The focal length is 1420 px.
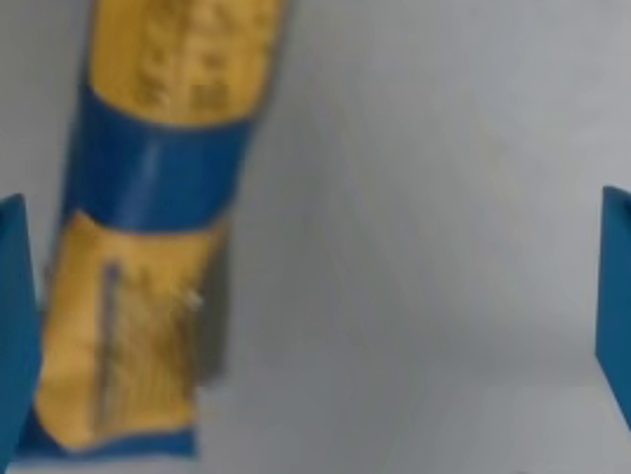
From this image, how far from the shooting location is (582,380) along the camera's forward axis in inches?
12.14

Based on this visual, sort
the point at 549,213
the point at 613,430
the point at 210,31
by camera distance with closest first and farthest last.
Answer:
1. the point at 210,31
2. the point at 549,213
3. the point at 613,430

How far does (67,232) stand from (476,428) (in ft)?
0.344

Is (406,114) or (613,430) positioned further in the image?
(613,430)

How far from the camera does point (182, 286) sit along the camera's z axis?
26.3 cm

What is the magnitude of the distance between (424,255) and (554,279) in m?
0.028

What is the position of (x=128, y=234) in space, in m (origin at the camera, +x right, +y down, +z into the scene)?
(-0.033, 0.000, 0.254)

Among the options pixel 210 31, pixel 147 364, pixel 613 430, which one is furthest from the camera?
pixel 613 430

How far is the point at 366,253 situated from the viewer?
11.61 inches

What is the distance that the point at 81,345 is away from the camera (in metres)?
0.267

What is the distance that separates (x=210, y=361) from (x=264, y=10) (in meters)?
0.093

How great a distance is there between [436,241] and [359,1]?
54 millimetres

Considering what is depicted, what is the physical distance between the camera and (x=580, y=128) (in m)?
0.283

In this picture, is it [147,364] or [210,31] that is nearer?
[210,31]

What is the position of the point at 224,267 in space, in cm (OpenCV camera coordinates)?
(-1.9, 0.6, 29.6)

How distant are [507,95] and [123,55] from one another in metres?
0.080

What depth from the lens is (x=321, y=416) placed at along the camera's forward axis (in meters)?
0.312

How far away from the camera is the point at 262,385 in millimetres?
308

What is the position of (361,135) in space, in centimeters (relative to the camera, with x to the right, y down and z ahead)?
(0.9, -2.0, 28.4)

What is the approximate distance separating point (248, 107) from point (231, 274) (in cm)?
5.5

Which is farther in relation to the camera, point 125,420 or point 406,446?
point 406,446

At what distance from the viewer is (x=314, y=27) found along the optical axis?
0.898 ft

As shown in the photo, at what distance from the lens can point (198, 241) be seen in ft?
0.849
